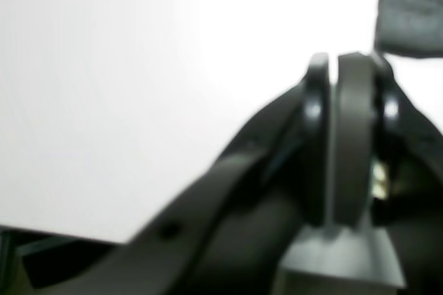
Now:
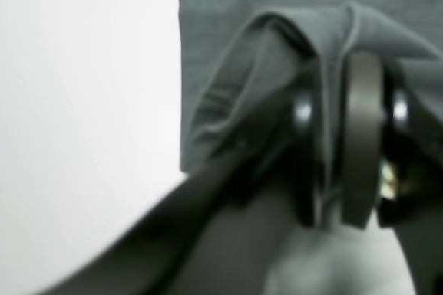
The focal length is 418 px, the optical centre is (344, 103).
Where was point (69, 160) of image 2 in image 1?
out of view
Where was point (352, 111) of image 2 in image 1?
moved
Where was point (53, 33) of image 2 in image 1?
out of view
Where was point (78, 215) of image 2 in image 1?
out of view
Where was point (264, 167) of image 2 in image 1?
on the gripper
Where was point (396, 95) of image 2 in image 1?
on the gripper
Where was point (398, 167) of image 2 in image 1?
on the gripper
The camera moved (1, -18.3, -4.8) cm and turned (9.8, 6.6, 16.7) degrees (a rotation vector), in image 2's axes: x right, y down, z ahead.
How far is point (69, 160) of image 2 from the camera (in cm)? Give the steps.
In image 1: out of view, so can't triangulate
Depth ≈ 19.7 cm
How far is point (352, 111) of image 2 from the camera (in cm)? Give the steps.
In image 1: it moved, so can't triangulate
Depth ≈ 9.6 cm
